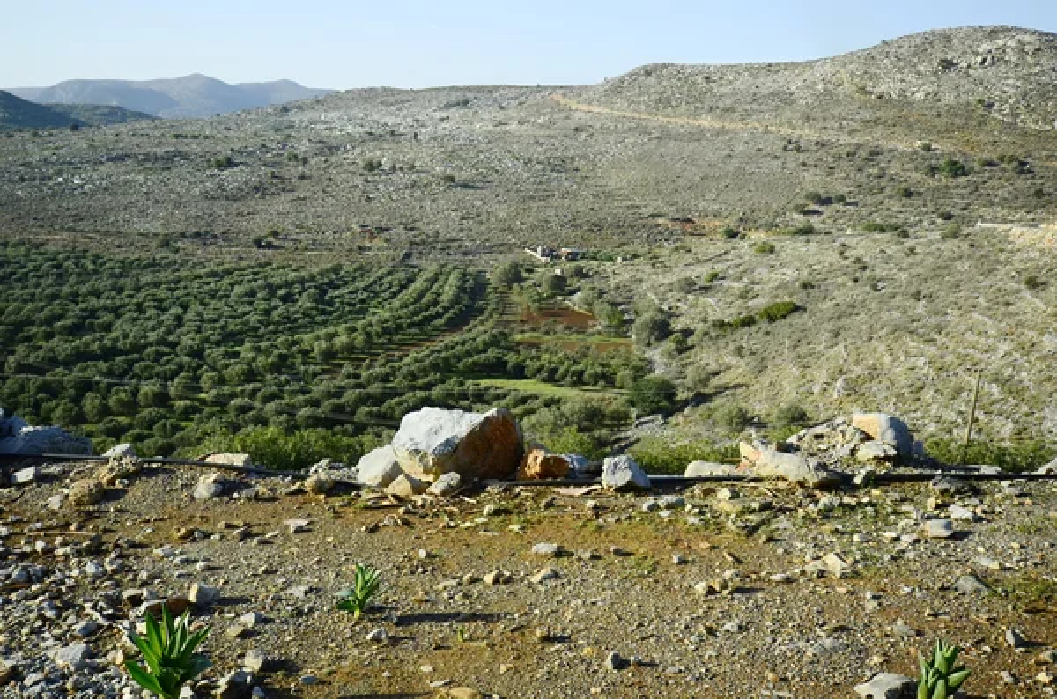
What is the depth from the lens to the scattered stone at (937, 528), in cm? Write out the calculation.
Edge pixels: (923, 528), (954, 529)
Actual size across the line of sight ≈ 28.2 cm
Size in pixels = √((954 − 923)² + (529 − 528)²) = 31 px
Focal length ≈ 830 px
Depth = focal length × actual size ÷ size in pixels = 830 × 28.2 ÷ 31 = 755.0 cm
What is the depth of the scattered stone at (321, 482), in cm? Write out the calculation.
Edge pixels: (303, 484), (334, 484)
Actual size across the line of sight ≈ 33.8 cm
Size in pixels = 334 − 303 = 31 px
Depth = focal length × actual size ÷ size in pixels = 830 × 33.8 ÷ 31 = 905.0 cm
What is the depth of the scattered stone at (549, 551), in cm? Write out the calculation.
Edge pixels: (530, 548), (563, 551)
Actual size across the line of sight ≈ 29.6 cm
Size in pixels = √((563 − 530)² + (551 − 548)²) = 33 px
Depth = focal length × actual size ÷ size in pixels = 830 × 29.6 ÷ 33 = 744.5 cm
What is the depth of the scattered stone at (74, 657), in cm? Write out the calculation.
Edge pixels: (53, 656), (90, 656)
Actual size across the line of sight ≈ 25.4 cm
Size in pixels = 90 − 53 = 37 px
Depth = focal length × actual size ÷ size in pixels = 830 × 25.4 ÷ 37 = 569.8 cm
